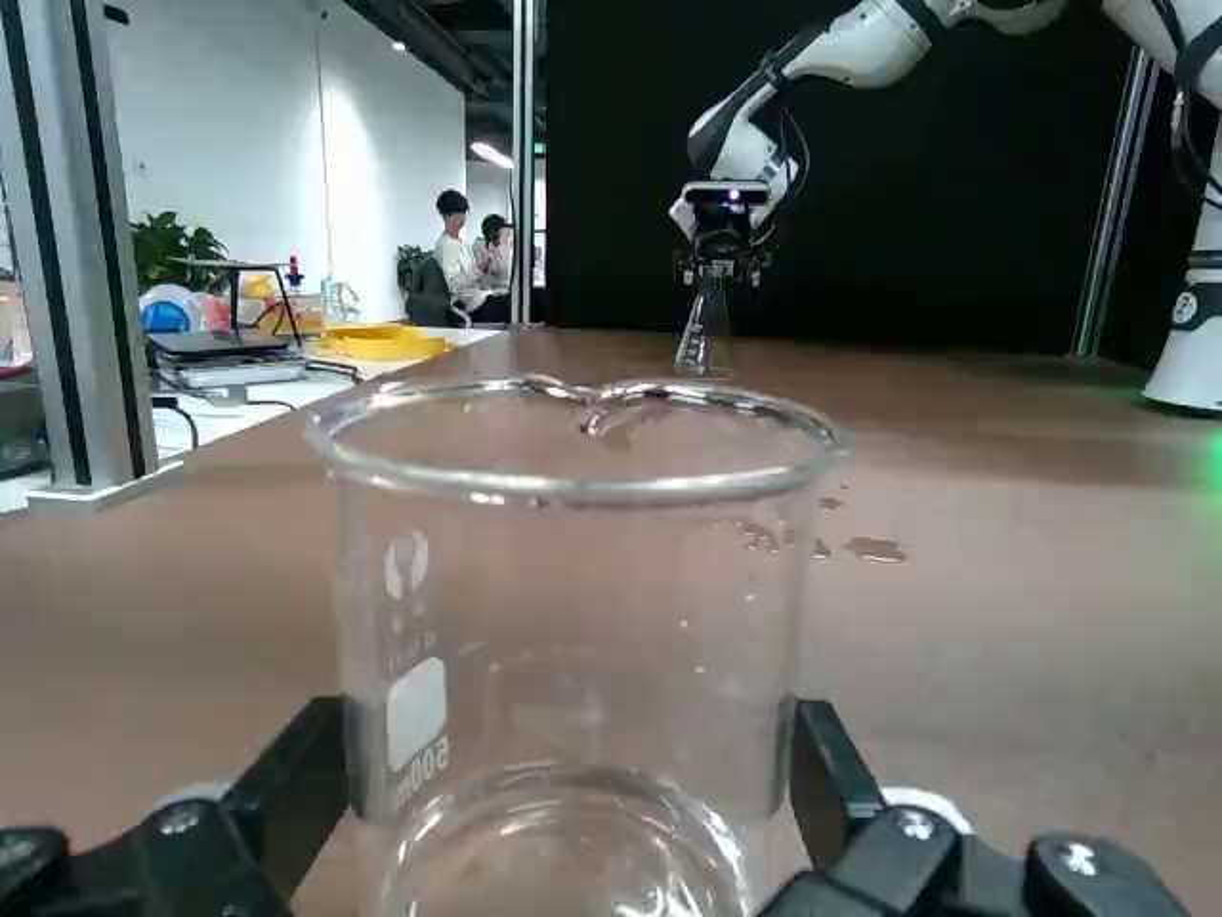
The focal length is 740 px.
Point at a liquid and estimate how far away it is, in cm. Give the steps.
Position in the image: (548, 839)
Opposite edges: (401, 840), (736, 840)
Size in pixels = 736 - 401 = 335 px
Real size ≈ 7.5 cm
Depth = focal length * real size / size in pixels = 740 * 7.5 / 335 = 16.6 cm
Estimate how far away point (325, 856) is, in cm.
18.4
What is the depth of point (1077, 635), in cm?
31.6
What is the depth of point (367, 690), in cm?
15.4
